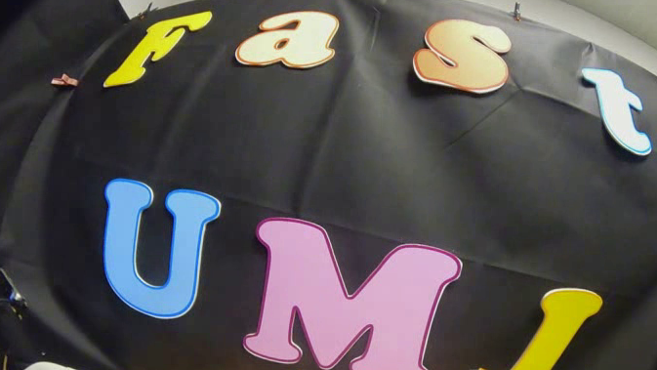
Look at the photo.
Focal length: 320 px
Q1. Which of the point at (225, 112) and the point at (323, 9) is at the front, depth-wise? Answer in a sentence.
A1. That would be the point at (225, 112).

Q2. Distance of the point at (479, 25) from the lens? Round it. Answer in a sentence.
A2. It's about 70 cm away.

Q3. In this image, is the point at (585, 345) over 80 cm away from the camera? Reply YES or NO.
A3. NO

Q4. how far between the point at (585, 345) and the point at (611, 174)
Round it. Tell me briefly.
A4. Roughly 45 cm.

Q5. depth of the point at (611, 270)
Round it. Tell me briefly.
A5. Around 43 cm.

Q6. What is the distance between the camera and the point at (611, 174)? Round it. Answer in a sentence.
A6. It's roughly 48 cm from the lens.

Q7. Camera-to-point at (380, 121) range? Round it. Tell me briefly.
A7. 59 cm or so.

